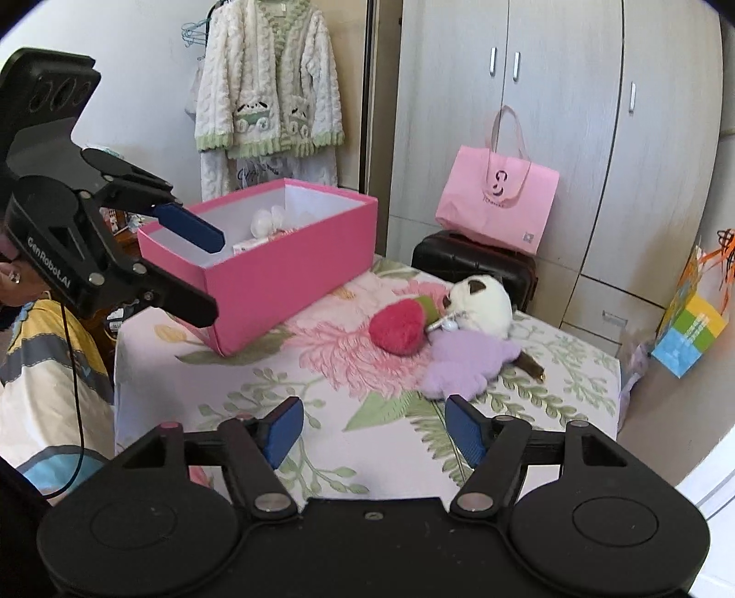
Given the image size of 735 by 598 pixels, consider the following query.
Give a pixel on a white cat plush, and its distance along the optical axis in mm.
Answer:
(483,301), 365 mm

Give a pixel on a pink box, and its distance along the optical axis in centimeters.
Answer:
(285, 276), 37.6 centimeters

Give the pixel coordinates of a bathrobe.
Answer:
(267, 92)

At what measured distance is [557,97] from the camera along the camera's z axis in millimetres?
709

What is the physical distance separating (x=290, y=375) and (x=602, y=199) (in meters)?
0.98

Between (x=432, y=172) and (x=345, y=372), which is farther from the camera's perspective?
(x=432, y=172)

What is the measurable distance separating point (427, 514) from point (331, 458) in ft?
0.75

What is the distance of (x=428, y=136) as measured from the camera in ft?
3.21

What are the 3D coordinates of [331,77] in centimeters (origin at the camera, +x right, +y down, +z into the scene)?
(-15.2, -91.0, 100.5)

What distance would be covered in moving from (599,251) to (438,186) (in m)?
0.56

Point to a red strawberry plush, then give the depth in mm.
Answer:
(398, 328), 357 mm

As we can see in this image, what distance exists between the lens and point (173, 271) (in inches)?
12.74

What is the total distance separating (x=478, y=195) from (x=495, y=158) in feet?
0.43

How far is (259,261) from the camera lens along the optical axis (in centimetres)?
33.4

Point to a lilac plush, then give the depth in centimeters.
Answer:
[464,364], 32.3 centimeters

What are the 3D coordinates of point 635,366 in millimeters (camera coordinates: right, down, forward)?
(831, 121, 852)

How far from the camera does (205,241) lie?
0.728 ft

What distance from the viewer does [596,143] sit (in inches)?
28.30

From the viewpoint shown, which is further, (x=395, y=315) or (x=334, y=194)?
(x=334, y=194)

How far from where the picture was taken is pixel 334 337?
0.39 meters

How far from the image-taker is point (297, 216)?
22.79 inches

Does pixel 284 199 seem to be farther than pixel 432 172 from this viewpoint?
No
